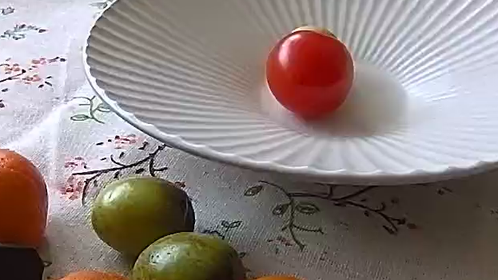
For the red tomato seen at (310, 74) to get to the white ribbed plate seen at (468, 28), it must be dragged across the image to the right.
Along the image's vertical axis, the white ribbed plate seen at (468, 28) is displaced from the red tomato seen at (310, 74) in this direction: up.
